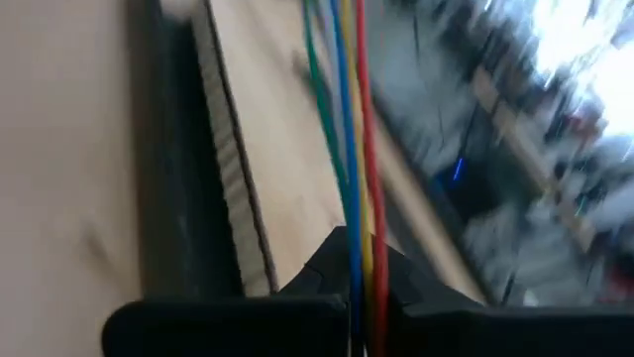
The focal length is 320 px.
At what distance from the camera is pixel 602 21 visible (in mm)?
2253

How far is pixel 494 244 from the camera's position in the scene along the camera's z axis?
8.480ft

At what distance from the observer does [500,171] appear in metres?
2.465

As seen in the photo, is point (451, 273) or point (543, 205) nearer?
point (451, 273)

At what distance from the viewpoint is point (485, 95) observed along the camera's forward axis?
2.572m

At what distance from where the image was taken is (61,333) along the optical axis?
0.130 metres

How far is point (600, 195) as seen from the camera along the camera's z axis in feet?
7.219

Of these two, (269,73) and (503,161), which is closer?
(269,73)

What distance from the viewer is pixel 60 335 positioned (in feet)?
0.425

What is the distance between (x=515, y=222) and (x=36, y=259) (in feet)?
9.452

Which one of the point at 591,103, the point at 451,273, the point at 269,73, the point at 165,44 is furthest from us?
the point at 591,103

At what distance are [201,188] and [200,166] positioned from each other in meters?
0.018

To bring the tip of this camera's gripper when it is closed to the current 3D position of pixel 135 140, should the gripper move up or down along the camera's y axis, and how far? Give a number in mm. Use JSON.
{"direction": "up", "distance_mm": 43}

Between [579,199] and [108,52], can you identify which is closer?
[108,52]

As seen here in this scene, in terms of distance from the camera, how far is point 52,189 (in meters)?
0.153

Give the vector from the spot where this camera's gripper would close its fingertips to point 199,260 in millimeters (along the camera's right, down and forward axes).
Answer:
(-80, 28, 77)

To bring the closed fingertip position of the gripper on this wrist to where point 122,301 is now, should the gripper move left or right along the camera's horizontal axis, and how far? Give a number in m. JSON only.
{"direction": "left", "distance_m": 0.104}

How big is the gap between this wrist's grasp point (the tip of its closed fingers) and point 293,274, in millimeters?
134

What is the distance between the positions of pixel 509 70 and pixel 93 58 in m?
2.944

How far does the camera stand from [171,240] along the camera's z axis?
0.596ft

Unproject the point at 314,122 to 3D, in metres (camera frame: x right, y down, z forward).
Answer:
(-0.005, -0.065, 0.360)

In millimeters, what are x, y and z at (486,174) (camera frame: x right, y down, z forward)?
(1313, -52, 2496)

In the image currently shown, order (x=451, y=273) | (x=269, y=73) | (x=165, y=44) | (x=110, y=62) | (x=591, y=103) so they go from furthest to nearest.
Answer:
(x=591, y=103)
(x=451, y=273)
(x=269, y=73)
(x=165, y=44)
(x=110, y=62)

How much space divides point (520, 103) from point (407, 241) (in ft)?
8.578

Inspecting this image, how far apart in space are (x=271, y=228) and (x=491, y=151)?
105.23 inches

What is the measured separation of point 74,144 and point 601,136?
293.4cm

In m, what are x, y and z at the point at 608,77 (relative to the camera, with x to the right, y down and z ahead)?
(2.033, -0.722, 2.229)
